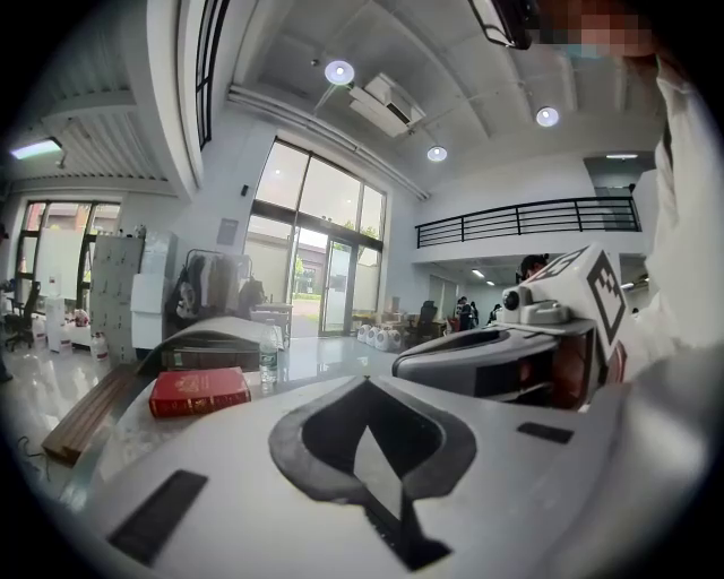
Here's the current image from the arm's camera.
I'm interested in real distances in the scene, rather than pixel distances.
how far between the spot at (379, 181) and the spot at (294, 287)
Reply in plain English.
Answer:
My estimate is 3.90 m.
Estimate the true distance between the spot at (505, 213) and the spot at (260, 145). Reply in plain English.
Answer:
Straight line: 5.93 m.
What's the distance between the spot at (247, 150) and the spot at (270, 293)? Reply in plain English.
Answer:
Roughly 2.96 m in a straight line.
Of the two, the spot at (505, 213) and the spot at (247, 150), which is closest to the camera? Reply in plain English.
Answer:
The spot at (247, 150) is closer.
